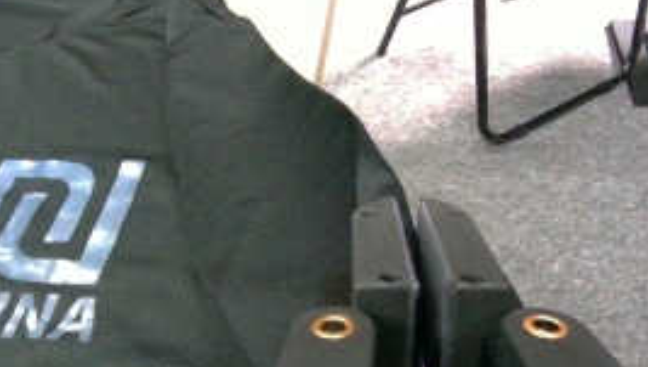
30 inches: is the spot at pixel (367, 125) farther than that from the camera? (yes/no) yes
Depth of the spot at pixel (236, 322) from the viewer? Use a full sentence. The distance from the camera to the spot at pixel (236, 322) is 6.5 inches.
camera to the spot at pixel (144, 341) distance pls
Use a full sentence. The spot at pixel (144, 341) appears at a camera distance of 6.8 inches.
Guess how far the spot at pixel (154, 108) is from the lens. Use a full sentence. From where the picture was taken, the spot at pixel (154, 108) is about 9.6 inches away.
